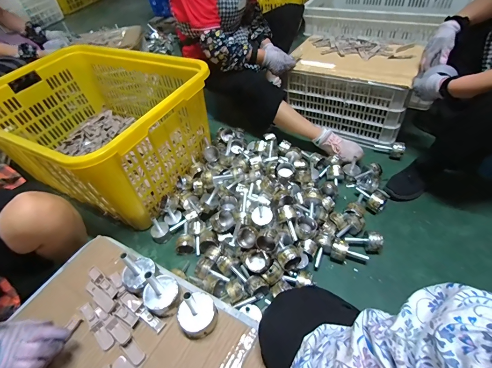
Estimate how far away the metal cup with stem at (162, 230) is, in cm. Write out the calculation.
Edges: (156, 218), (156, 242)
Physical span ≈ 8.2 cm
Apparent span = 242 - 218 = 24 px
Focal length ≈ 270 px
Distance = focal length * physical span / apparent span = 270 * 8.2 / 24 = 92.2 cm
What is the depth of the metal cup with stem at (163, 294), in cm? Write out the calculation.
Edges: (161, 274), (161, 317)
Physical span ≈ 7.4 cm
Apparent span = 317 - 274 = 43 px
Distance = focal length * physical span / apparent span = 270 * 7.4 / 43 = 46.5 cm
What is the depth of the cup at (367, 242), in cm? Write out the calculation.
Edges: (344, 239), (384, 239)
Physical span ≈ 12.3 cm
Apparent span = 384 - 344 = 40 px
Distance = focal length * physical span / apparent span = 270 * 12.3 / 40 = 83.0 cm
